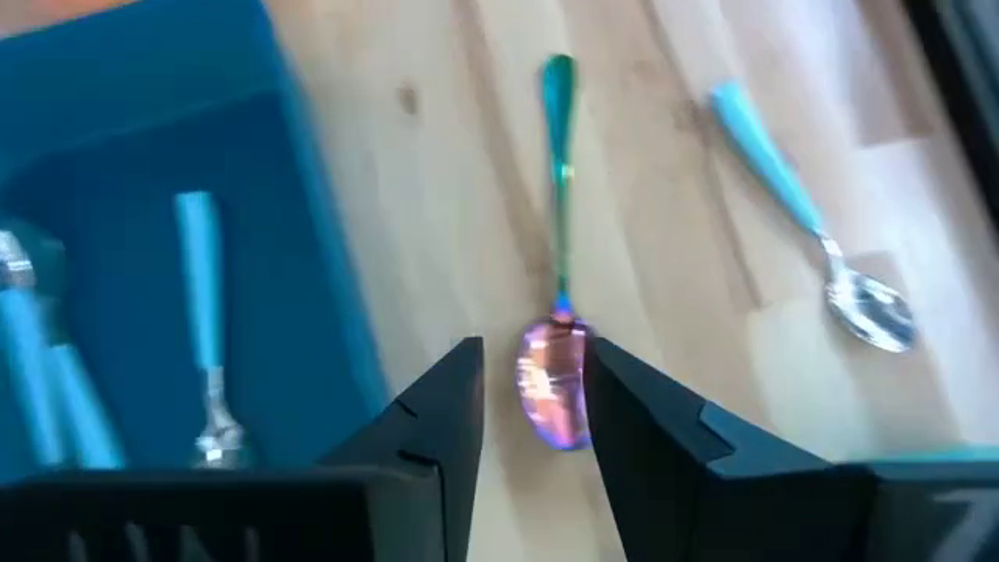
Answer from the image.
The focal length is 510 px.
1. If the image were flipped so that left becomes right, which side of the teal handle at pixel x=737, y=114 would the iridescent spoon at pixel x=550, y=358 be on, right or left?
right
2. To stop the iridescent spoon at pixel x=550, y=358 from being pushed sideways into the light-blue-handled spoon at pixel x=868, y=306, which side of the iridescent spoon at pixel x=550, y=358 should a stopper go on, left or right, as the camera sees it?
right
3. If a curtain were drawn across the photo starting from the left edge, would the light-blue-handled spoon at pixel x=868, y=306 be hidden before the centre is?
no
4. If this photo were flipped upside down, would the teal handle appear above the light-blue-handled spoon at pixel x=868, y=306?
no
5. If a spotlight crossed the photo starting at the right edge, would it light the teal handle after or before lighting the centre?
before
